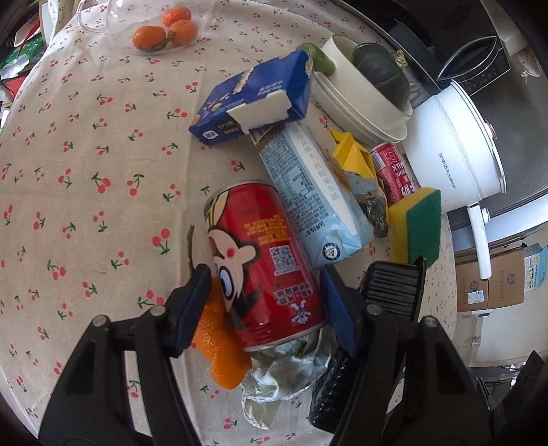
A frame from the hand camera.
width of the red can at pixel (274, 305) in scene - 48 mm.
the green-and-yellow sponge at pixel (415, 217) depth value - 152 mm.
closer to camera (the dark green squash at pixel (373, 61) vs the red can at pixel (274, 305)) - The red can.
